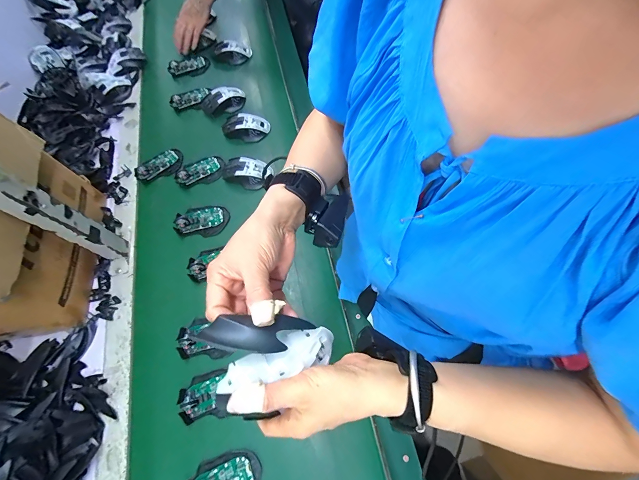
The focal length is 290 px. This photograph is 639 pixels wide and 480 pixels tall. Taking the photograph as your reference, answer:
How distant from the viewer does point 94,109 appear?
78.0 cm

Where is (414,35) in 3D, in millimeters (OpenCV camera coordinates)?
(58, -126, 180)

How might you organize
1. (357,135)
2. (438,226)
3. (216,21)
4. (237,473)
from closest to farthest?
(438,226)
(357,135)
(237,473)
(216,21)

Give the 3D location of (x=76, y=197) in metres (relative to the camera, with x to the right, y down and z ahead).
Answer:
(-0.497, -0.088, 0.597)

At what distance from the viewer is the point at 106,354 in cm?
54.6

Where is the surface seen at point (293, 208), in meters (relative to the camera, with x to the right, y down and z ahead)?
(-0.027, -0.033, 0.314)

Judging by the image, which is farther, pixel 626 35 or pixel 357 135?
pixel 357 135

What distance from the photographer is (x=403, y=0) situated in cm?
18.1

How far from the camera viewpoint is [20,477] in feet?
1.484

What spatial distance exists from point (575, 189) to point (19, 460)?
29.91 inches

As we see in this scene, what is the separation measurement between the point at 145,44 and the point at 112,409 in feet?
3.202

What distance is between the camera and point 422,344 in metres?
0.348

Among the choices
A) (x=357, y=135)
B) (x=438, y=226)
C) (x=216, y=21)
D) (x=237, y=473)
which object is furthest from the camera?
(x=216, y=21)

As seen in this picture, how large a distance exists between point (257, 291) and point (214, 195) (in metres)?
0.477

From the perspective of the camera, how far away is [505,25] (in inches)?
5.61

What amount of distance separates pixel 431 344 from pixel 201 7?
0.975 meters

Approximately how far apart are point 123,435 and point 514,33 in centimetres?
69.3

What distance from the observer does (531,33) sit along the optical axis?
0.136 meters

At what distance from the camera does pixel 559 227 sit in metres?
0.145

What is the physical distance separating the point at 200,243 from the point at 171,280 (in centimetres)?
9.5

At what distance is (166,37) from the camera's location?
36.34 inches

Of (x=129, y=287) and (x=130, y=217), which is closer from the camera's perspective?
(x=129, y=287)

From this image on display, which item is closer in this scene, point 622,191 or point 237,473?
point 622,191
